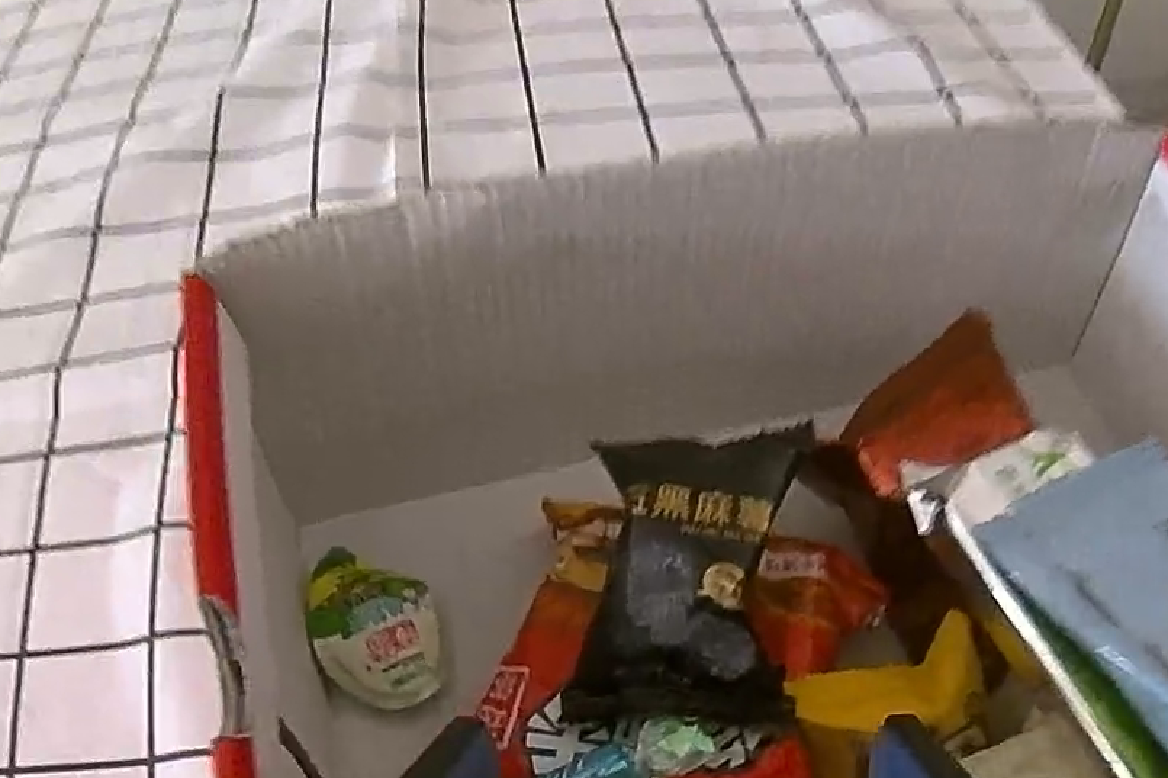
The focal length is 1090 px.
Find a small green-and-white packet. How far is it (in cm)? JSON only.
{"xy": [379, 632], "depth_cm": 28.0}
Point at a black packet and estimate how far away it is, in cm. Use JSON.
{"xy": [689, 588], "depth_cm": 24.6}
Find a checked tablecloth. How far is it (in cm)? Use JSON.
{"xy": [45, 238], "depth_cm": 38.4}
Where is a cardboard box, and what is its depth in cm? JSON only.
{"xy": [671, 270], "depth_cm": 28.4}
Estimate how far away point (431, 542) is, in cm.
31.5
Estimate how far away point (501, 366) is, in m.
0.290
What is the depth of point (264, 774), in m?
0.179
